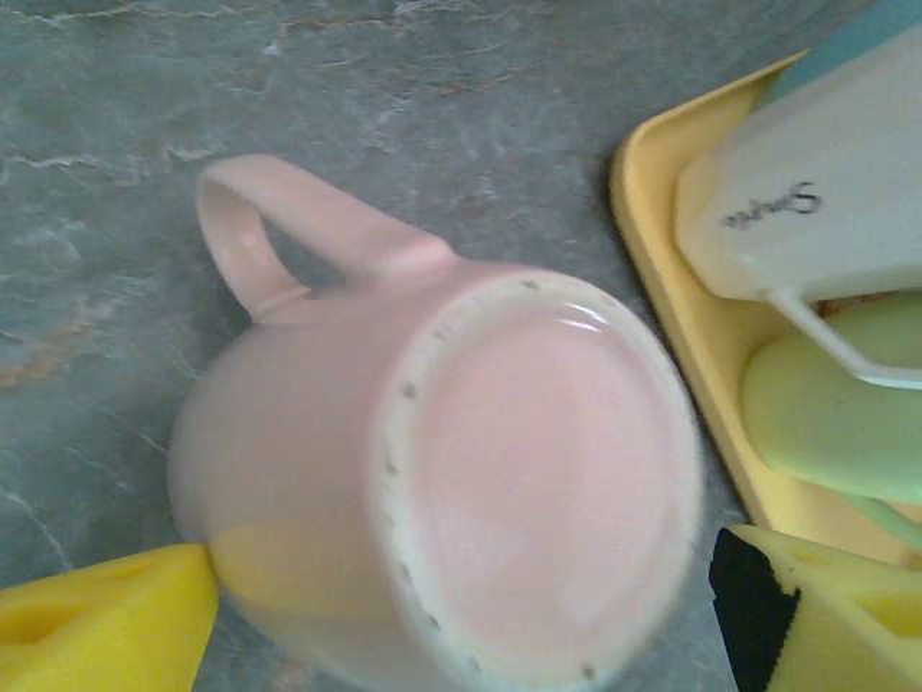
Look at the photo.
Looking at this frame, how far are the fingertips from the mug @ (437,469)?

The gap from the gripper tips to the mug @ (437,469) is around 0.035 m.

